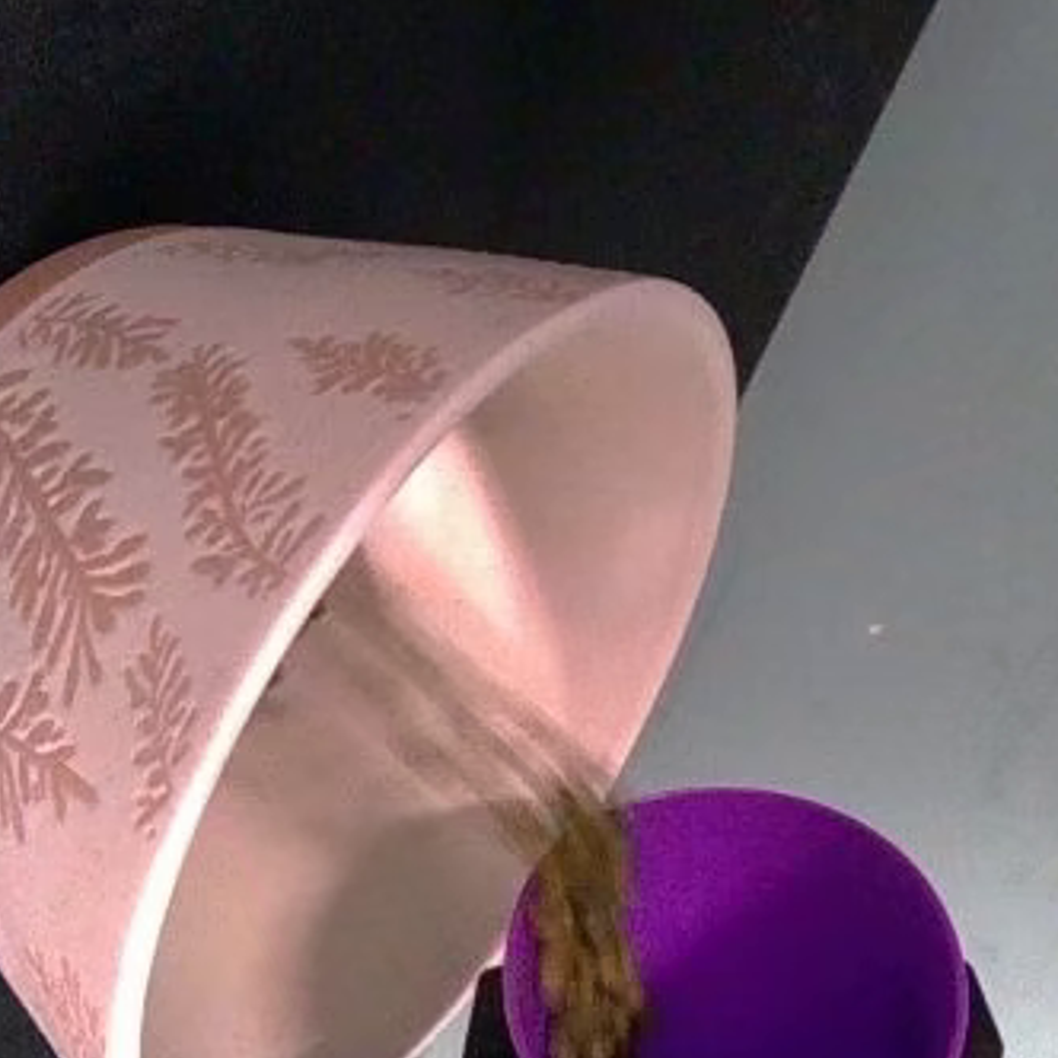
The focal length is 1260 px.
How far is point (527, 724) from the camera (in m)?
0.24
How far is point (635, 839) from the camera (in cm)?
16.4
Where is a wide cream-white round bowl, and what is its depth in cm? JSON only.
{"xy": [211, 470], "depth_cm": 13.1}
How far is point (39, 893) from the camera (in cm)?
13.1
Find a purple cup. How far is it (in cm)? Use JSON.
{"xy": [791, 944], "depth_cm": 16.6}
